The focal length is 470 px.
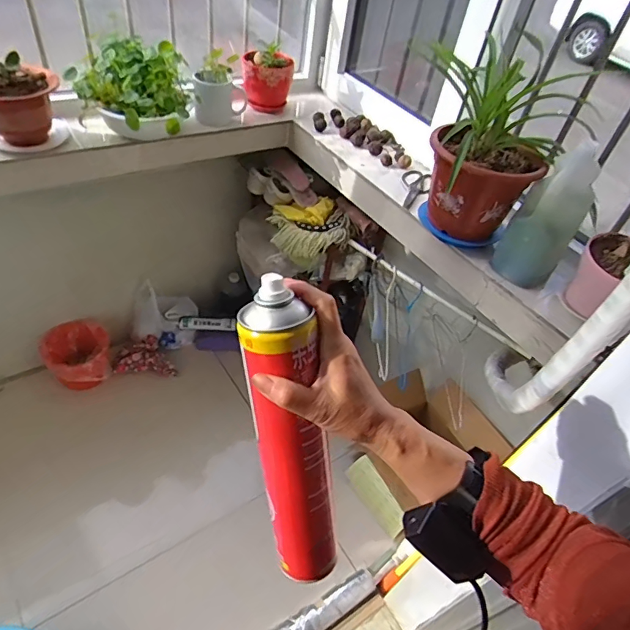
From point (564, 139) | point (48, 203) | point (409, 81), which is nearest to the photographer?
point (564, 139)

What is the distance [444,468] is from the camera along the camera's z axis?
0.383 metres

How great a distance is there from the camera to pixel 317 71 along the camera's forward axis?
1521 millimetres

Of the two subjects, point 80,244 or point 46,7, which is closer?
point 46,7

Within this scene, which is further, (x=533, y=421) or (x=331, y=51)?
(x=331, y=51)

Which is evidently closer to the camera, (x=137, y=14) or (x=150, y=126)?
(x=150, y=126)

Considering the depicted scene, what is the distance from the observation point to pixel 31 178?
1742 mm

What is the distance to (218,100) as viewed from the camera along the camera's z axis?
1.211 m

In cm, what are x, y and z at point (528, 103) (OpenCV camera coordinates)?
(51.2, -50.7, 111.9)

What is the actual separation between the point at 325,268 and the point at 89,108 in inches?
29.14

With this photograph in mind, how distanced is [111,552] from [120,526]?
0.370 ft

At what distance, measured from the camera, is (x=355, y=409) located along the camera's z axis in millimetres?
367

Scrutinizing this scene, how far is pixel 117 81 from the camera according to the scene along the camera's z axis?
108.1cm

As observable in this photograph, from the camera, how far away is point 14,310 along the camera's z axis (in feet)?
6.198

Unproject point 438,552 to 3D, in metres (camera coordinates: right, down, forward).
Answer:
(0.098, 0.187, 0.368)

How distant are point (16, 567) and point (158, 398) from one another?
0.878m

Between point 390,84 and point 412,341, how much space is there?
0.930 meters

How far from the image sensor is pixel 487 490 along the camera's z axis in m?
0.378

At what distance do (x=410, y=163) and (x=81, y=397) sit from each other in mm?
1699

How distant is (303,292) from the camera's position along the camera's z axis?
379mm

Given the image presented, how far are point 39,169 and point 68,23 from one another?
2.009 ft

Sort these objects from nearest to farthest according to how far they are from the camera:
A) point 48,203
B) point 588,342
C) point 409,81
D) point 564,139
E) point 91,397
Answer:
point 588,342
point 564,139
point 409,81
point 48,203
point 91,397

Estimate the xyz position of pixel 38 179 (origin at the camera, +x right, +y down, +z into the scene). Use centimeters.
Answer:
(-104.2, -51.0, 175.4)
